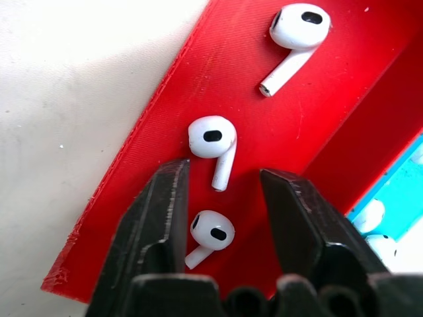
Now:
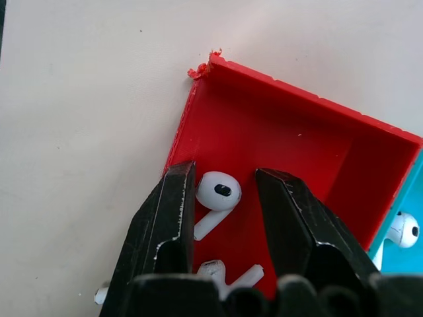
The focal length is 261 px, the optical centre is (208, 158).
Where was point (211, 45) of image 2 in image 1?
out of view
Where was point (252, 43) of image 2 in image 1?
out of view
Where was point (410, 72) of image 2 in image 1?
out of view
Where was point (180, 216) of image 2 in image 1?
on the gripper
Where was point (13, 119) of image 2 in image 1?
out of view
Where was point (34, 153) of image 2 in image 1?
out of view
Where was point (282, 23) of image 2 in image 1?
out of view
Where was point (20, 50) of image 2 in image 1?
out of view
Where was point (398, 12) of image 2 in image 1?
out of view
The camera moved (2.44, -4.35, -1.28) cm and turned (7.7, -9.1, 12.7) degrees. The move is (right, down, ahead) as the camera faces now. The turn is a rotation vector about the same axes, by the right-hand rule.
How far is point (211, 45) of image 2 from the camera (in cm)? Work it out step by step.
In image 1: out of view, so can't triangulate
Estimated depth ≈ 9.8 cm
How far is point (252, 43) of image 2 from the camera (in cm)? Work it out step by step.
In image 1: out of view, so can't triangulate
Estimated depth ≈ 9.9 cm
